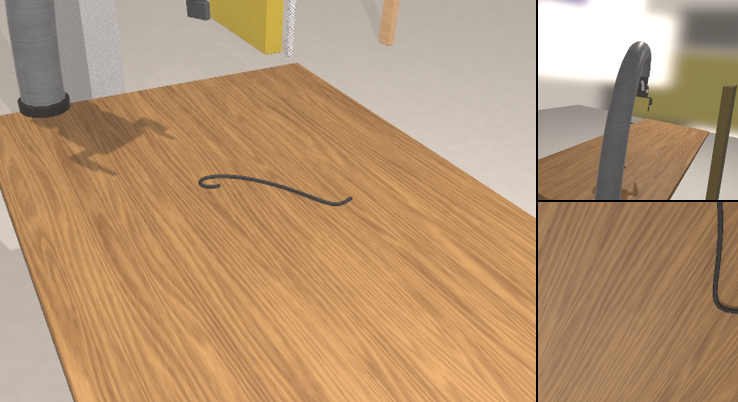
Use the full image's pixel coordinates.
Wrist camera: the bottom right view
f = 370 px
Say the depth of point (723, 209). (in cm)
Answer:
38.5 cm
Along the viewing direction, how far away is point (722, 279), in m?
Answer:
0.420 m
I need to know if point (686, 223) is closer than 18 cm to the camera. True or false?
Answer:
false
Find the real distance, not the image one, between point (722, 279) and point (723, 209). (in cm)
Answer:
7.8 cm
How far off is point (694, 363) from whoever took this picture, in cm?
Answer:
47.0 cm
